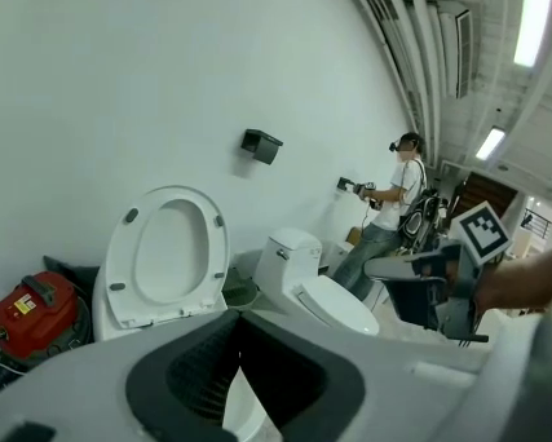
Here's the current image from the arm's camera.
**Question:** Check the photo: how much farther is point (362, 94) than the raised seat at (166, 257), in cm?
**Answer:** 106.0 centimeters.

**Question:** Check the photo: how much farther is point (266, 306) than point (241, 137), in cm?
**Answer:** 22.9 centimeters.

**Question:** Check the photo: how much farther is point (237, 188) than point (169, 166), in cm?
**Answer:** 30.1 centimeters.

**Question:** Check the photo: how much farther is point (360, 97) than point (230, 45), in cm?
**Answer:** 87.6 centimeters.

